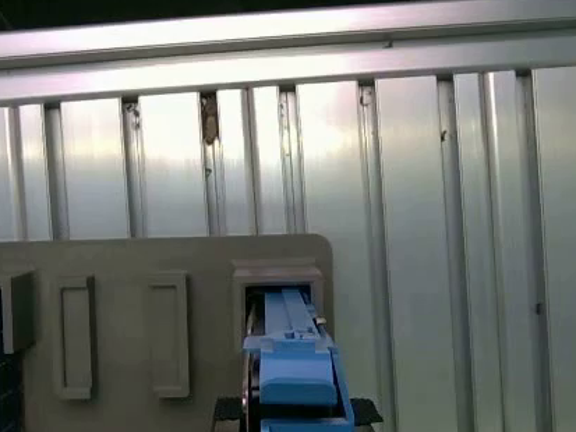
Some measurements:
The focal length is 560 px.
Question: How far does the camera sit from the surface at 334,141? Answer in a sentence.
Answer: The estimated depth of the surface at 334,141 from the camera is 28.4 centimetres.

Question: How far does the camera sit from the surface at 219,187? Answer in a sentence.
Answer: The estimated depth of the surface at 219,187 from the camera is 28.3 centimetres.

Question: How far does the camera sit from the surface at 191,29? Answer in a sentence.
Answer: The estimated depth of the surface at 191,29 from the camera is 27.6 centimetres.

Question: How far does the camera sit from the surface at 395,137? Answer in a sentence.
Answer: The estimated depth of the surface at 395,137 from the camera is 28.5 centimetres.

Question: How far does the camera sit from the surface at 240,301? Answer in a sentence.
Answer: The estimated depth of the surface at 240,301 from the camera is 23.6 centimetres.

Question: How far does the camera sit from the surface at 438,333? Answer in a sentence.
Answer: The estimated depth of the surface at 438,333 from the camera is 28.9 centimetres.

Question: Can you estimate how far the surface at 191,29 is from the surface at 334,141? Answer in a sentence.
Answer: The direct distance between the surface at 334,141 and the surface at 191,29 works out to 9.2 centimetres.

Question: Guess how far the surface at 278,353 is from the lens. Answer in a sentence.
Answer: The estimated depth of the surface at 278,353 from the camera is 13.9 centimetres.

